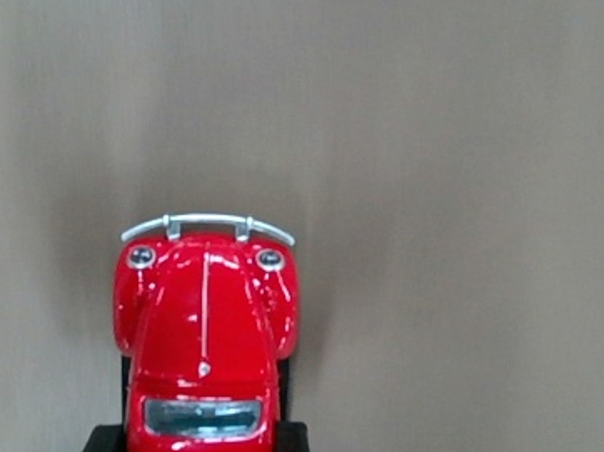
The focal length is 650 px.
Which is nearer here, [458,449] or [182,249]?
[182,249]

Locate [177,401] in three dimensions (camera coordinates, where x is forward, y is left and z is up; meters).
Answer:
(0.141, 0.028, -0.039)

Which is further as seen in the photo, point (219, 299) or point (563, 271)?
point (563, 271)

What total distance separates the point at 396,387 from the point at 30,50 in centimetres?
13.5

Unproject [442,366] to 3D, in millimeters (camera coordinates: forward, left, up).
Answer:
(189, -40, -40)

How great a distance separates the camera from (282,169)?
6.82 inches

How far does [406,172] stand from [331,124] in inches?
0.96

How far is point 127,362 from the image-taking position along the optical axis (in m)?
0.16

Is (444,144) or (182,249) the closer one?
(182,249)

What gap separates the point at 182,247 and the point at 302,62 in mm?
58

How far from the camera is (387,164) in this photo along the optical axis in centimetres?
17.7

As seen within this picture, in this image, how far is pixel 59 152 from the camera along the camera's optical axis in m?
0.17

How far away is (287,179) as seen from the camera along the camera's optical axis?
174mm

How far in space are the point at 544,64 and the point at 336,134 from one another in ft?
0.19

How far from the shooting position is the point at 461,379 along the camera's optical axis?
19.0 cm

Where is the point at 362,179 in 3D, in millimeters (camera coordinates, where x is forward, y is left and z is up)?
(177, -16, 13)

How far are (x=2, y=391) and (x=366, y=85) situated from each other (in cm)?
13.0

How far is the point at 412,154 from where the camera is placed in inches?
6.98

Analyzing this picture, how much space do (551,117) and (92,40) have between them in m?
0.12

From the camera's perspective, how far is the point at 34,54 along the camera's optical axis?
0.16 m

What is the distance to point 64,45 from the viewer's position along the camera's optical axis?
161 millimetres
